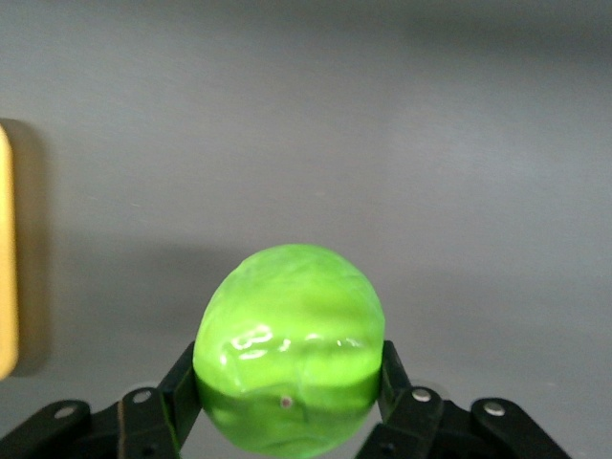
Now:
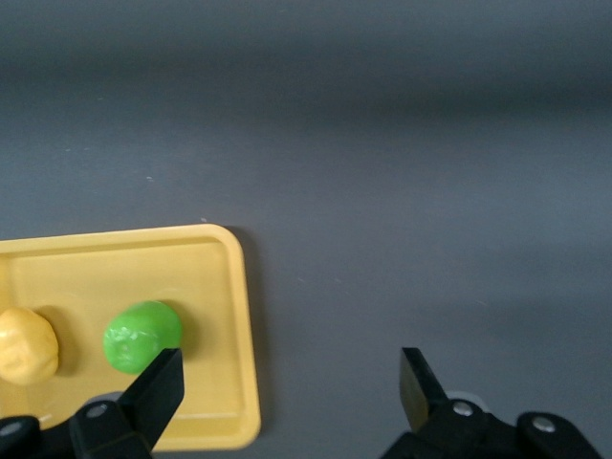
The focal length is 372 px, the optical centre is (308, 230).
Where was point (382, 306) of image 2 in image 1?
[186, 246]
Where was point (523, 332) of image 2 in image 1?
hidden
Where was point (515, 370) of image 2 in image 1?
hidden
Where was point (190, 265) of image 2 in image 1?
out of view
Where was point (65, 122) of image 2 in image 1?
out of view
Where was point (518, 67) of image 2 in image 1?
out of view
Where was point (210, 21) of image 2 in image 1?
out of view
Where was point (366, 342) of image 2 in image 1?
[163, 286]
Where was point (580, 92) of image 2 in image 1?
[448, 25]
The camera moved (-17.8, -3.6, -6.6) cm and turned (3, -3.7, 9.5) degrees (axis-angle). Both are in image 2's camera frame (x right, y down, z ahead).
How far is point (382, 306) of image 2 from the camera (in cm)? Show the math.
Same point in image 1: (186, 246)
Lens distortion: small
Without the rotation = (186, 246) rotated by (-3, 3.7, -9.5) degrees = (217, 283)
Disparity in x = 217 - 382 = -165 px
Pixels from centre = 217 - 308 = -91 px
Depth = (focal length * move right - pixels from centre * move ahead) / disparity = (372 * (-17.8) - (-91) * (-6.6)) / (-165) = (-6621.6 - 600.6) / (-165) = -7222.2 / (-165) = 43.8 cm
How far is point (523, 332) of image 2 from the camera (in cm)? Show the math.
Same point in image 1: hidden, so can't triangulate
Depth ≈ 42.6 cm
